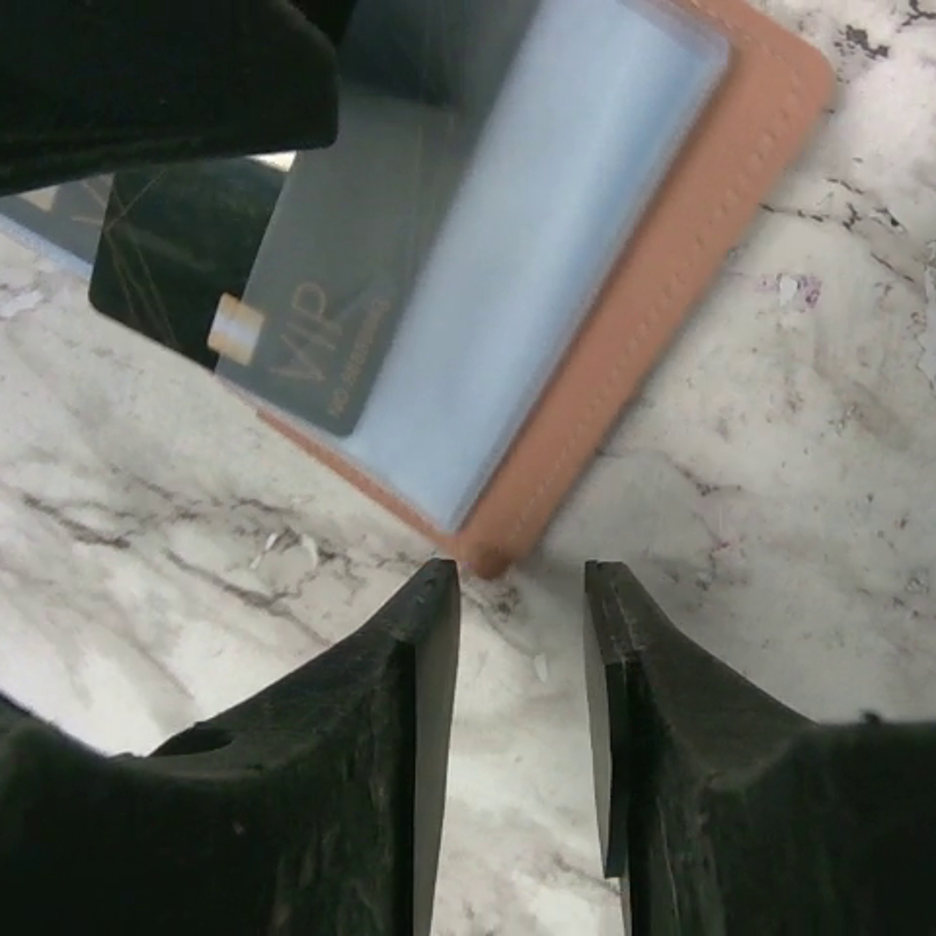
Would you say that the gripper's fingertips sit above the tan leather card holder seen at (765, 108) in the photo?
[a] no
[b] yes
[a] no

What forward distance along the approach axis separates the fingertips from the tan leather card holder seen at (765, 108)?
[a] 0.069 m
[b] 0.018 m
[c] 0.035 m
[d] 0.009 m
[c] 0.035 m

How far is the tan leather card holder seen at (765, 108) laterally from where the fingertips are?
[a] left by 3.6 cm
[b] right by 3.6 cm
[b] right by 3.6 cm

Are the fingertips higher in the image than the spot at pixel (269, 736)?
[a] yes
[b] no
[a] yes

